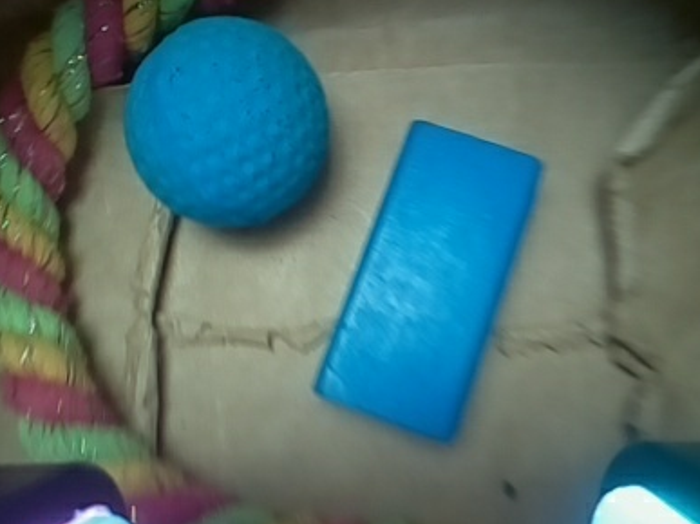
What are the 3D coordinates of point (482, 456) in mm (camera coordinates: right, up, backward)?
(29, -43, -131)

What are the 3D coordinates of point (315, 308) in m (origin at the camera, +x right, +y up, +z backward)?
(-0.008, -0.010, -0.137)

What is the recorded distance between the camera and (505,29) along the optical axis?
5.61 inches

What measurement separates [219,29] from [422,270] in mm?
60

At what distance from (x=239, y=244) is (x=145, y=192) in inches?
1.01

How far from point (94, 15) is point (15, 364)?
0.075 m

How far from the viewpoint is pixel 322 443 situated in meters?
0.132

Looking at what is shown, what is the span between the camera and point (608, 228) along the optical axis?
137 millimetres

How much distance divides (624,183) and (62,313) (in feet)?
0.410

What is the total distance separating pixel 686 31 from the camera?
138 mm

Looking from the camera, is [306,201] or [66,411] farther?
[306,201]

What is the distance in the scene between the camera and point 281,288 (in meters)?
0.138

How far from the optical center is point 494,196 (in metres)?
0.124

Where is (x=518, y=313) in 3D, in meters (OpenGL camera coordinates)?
(0.038, -0.012, -0.135)

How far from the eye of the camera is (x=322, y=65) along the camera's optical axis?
0.145 m

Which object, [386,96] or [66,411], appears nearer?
[66,411]

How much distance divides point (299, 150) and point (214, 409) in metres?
0.062

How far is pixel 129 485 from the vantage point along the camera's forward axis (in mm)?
112

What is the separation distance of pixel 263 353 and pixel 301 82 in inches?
2.35

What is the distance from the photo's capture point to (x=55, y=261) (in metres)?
0.131
